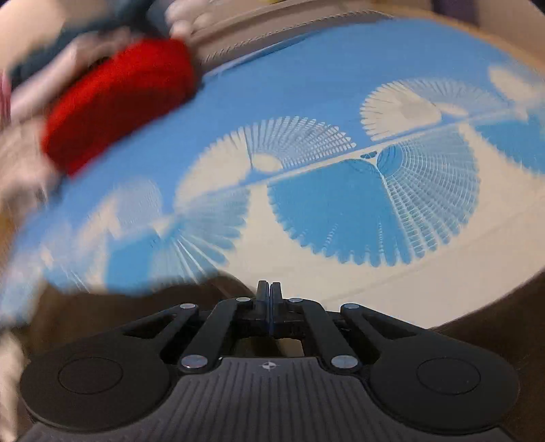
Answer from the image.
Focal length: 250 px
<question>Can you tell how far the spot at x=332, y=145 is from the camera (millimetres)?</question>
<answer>~305mm</answer>
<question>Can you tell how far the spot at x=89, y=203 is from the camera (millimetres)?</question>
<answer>~497mm</answer>
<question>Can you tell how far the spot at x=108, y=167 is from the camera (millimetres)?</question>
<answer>~569mm</answer>
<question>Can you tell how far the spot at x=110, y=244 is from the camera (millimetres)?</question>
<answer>~361mm</answer>
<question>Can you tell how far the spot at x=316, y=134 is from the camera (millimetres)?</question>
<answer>~329mm</answer>
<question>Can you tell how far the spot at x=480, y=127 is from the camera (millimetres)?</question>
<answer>~235mm</answer>
